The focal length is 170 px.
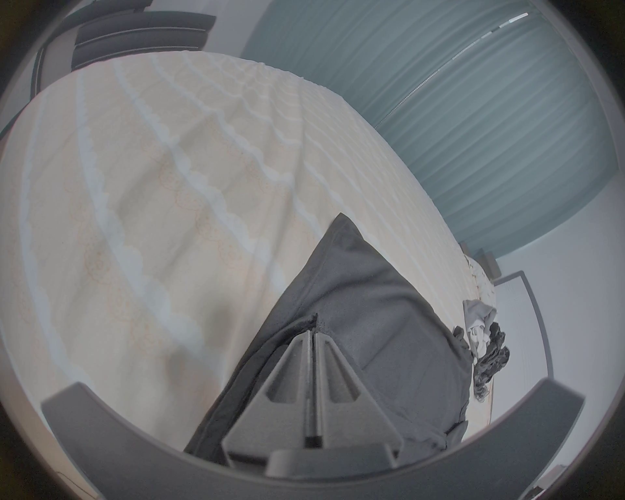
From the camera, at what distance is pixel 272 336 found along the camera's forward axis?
106mm

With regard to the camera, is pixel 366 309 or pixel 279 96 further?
pixel 279 96

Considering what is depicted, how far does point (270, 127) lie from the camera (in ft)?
0.708

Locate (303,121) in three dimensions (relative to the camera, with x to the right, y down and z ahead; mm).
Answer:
(-16, -254, 283)

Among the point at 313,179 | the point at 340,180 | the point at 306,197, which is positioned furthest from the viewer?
the point at 340,180

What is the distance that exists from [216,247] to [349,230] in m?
0.146

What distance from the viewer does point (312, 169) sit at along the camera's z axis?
23.2 centimetres

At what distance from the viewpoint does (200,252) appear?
0.105 metres

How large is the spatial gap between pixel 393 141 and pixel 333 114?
0.985 m

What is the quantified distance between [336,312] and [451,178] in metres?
1.637

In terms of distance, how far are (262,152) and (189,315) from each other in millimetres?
187

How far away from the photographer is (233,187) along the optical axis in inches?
5.58

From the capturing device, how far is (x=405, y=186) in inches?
23.25

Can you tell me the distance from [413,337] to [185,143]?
0.358 meters

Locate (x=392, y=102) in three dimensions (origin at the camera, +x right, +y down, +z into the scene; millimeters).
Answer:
(636, -1149, 970)

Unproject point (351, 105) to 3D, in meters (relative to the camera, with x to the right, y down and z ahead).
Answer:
(0.334, -1.202, 1.117)

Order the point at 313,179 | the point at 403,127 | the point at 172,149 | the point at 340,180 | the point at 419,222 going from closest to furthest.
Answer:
the point at 172,149 → the point at 313,179 → the point at 340,180 → the point at 419,222 → the point at 403,127

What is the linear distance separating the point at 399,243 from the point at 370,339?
0.215 m

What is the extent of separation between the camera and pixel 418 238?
39.5 centimetres

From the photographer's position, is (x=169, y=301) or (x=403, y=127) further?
(x=403, y=127)

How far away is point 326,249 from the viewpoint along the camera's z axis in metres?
0.170

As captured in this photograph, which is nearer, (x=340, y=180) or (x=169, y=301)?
(x=169, y=301)

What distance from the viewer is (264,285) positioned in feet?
0.403
